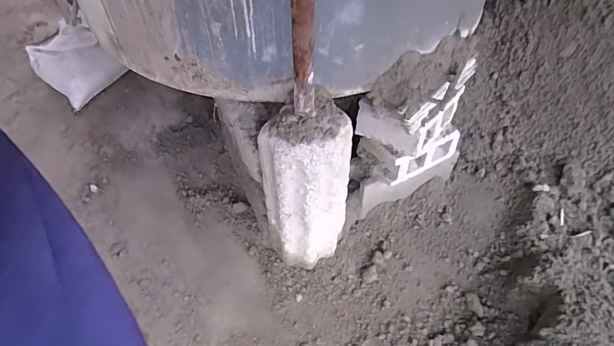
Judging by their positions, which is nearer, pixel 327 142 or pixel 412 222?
pixel 327 142

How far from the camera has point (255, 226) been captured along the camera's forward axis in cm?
128.6

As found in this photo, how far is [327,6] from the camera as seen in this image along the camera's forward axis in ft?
2.678

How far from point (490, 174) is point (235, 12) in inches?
43.35

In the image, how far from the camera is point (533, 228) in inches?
49.83

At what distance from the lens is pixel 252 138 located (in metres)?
1.048

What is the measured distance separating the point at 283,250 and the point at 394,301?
1.164 ft

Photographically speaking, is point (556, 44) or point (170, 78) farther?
point (556, 44)

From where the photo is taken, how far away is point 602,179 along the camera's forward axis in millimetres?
1407

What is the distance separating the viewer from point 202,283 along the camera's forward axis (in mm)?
1210

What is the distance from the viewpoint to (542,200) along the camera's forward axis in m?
1.370

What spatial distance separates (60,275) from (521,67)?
1.658 m

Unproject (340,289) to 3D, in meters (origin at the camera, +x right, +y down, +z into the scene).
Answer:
(0.096, 0.341, 1.172)

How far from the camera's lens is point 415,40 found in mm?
1018

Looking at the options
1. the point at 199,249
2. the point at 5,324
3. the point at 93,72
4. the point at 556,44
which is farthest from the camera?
the point at 93,72

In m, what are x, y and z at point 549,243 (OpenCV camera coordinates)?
(0.749, 0.216, 1.241)

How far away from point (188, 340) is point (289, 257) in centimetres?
35.7

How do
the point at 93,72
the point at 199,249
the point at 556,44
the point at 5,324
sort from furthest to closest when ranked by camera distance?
1. the point at 93,72
2. the point at 556,44
3. the point at 199,249
4. the point at 5,324

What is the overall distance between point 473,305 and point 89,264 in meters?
1.103

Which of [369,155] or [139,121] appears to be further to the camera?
[139,121]

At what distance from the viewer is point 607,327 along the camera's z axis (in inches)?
36.76

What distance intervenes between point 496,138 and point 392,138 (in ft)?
2.048

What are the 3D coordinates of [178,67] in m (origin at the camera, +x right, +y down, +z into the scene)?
(-0.309, -0.253, 0.968)
